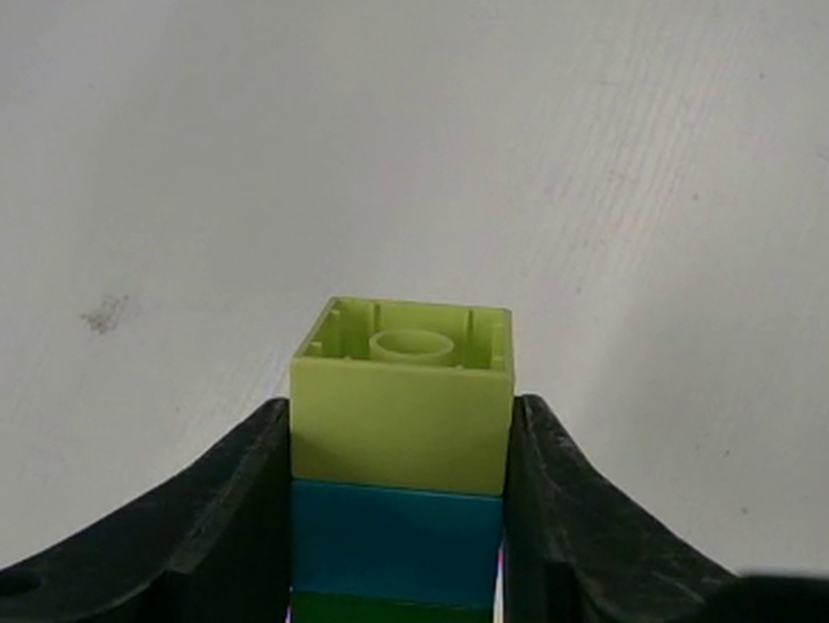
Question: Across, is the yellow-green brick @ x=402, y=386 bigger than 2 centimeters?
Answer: Yes

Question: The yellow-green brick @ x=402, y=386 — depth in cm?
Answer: Approximately 12.3 centimeters

